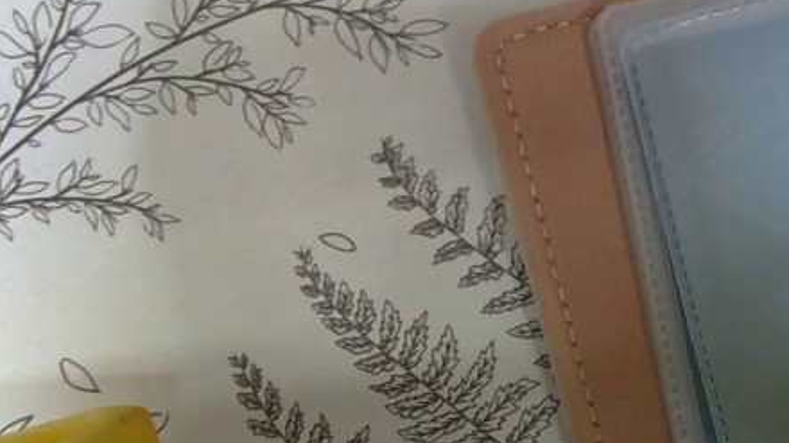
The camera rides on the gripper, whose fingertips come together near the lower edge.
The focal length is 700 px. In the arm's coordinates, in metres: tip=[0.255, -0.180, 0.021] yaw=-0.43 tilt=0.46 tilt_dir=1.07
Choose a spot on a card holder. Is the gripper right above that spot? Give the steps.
Card holder: at (567, 88)
Where the gripper would land: (503, 414)
Error right in the image ≈ 0.009 m
Error up in the image ≈ 0.047 m
Image right, in the arm's axes = (cos(yaw), sin(yaw)) = (cos(-0.43), sin(-0.43)) = (0.909, -0.417)
Image up, in the arm's axes = (-sin(yaw), cos(yaw)) = (0.417, 0.909)
Move = error right × image right + error up × image up = 0.009 × (0.909, -0.417) + 0.047 × (0.417, 0.909) = (0.028, 0.039) m
Target = tip + move = (0.255, -0.180) + (0.028, 0.039) = (0.283, -0.141) m
Length of the move = √(0.028² + 0.039²) = 0.048 m
Lined up (within 0.02 m)? 0.048 ≥ 0.02, so no
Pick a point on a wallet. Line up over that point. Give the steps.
Wallet: at (782, 158)
Where the gripper would land: (503, 414)
Error right in the image ≈ 0.038 m
Error up in the image ≈ 0.036 m
Image right, in the arm's axes = (cos(yaw), sin(yaw)) = (cos(-0.43), sin(-0.43)) = (0.909, -0.417)
Image up, in the arm's axes = (-sin(yaw), cos(yaw)) = (0.417, 0.909)
Move = error right × image right + error up × image up = 0.038 × (0.909, -0.417) + 0.036 × (0.417, 0.909) = (0.050, 0.017) m
Target = tip + move = (0.255, -0.180) + (0.050, 0.017) = (0.305, -0.163) m
Length of the move = √(0.050² + 0.017²) = 0.053 m
Already lined up (within 0.02 m)? 0.053 ≥ 0.02, so no
